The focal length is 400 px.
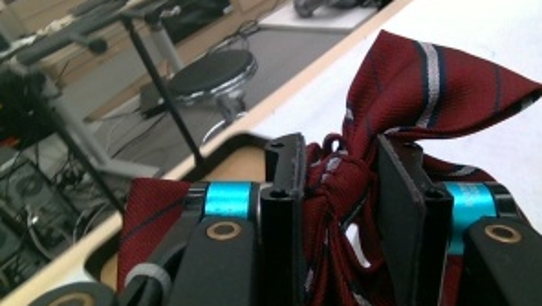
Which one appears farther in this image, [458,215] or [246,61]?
[246,61]

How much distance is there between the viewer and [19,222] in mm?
1365

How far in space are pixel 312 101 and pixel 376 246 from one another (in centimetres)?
40.4

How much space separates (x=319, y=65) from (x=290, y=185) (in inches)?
21.78

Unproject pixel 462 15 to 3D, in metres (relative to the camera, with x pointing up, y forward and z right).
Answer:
(0.195, 0.541, 0.272)

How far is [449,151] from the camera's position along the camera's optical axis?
34.4cm

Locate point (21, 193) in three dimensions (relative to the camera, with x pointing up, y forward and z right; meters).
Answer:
(-0.144, 1.488, -0.888)

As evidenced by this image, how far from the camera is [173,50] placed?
2.001m

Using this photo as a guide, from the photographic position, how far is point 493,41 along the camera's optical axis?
46.0 centimetres

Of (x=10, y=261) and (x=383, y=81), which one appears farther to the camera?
(x=10, y=261)

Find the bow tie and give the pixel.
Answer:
[390,103]

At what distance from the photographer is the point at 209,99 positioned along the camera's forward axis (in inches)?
50.00

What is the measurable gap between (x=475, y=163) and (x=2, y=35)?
1.716m

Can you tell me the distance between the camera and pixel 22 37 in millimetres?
1572

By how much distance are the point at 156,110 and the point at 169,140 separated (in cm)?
36.2

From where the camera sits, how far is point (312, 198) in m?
0.097

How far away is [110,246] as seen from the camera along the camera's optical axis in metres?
0.373

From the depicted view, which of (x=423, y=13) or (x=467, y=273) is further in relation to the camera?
(x=423, y=13)
